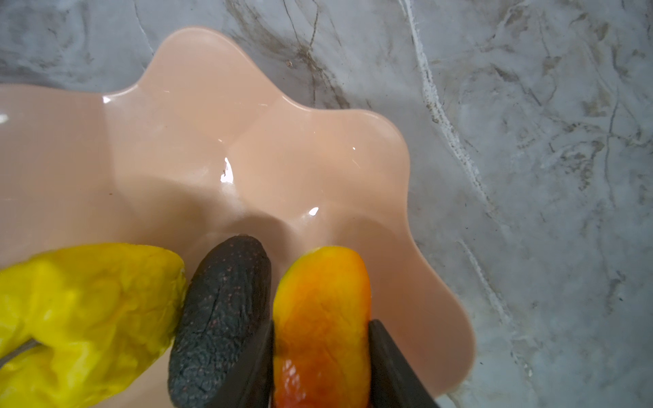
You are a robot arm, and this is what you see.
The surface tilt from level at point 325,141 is 51°.
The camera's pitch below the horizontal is 83°.
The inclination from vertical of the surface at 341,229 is 47°.
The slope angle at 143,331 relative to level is 65°.
